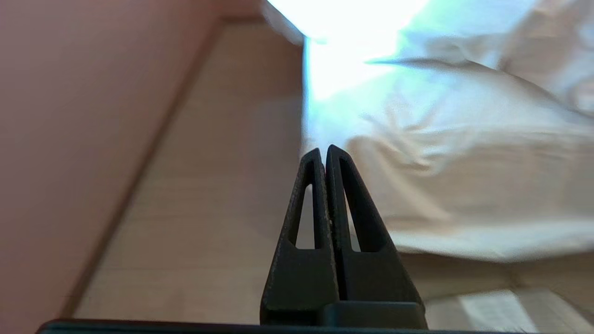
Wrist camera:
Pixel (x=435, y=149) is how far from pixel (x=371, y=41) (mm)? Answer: Between pixel (x=371, y=41) and pixel (x=435, y=149), the distance is 226 mm.
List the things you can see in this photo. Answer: Black gripper, pale crumpled cloth, brownish floor-like surface, pinkish wall
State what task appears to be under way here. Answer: The gripper may be approaching the pale cloth to handle it, but the exact task isn't clear.
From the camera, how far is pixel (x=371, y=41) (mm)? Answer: The scene depth at pixel (x=371, y=41) is 542 mm.
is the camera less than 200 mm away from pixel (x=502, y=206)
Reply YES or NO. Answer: NO
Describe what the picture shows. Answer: A black two-fingered gripper points toward a blurry scene with a pale, crumpled cloth, a brownish surface and a pinkish wall on the left.
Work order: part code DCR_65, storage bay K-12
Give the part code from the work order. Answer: DCR_65
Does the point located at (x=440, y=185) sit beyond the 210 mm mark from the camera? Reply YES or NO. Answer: YES
